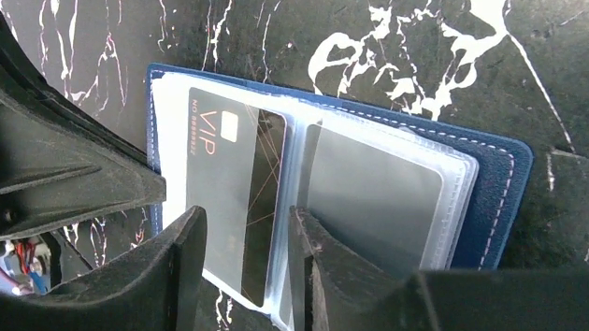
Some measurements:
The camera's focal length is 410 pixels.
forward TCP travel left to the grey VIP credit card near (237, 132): 3.1 centimetres
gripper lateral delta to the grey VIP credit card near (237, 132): left 0.3 centimetres
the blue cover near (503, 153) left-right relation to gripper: right
